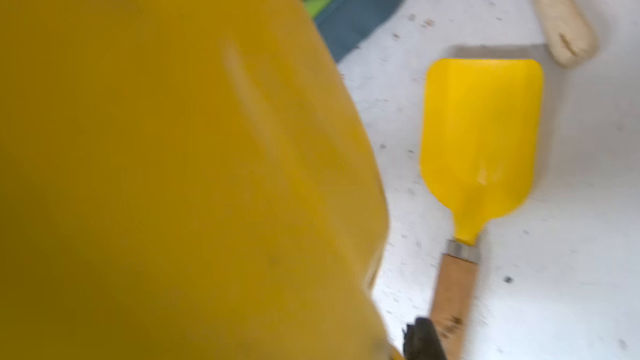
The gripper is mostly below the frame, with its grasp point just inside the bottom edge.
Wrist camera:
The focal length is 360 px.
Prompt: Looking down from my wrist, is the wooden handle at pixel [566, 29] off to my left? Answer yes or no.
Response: no

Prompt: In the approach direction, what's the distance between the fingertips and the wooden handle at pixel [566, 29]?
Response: 5.3in

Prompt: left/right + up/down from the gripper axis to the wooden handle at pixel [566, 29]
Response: right 4.2in; up 2.0in

